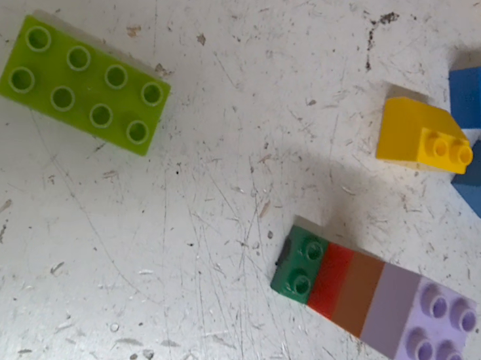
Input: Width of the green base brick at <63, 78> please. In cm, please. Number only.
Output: 3.0
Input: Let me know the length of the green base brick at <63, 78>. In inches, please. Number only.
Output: 2.5
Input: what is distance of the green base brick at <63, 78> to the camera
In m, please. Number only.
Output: 0.174
